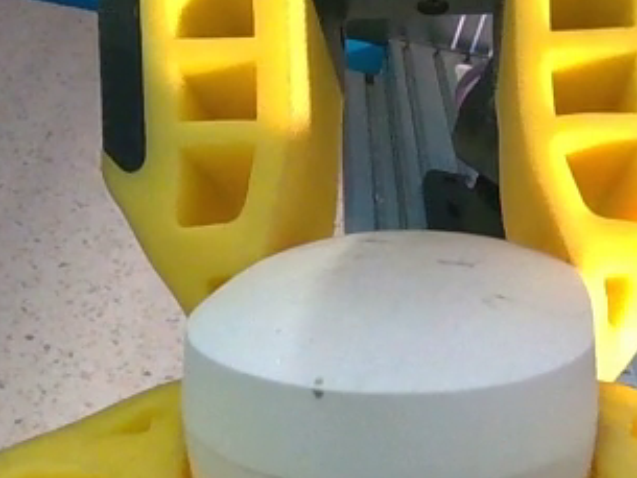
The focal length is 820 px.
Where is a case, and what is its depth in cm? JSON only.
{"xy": [387, 412], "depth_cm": 6.1}
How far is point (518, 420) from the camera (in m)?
0.064
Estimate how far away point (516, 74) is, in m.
0.103
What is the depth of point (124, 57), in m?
0.105
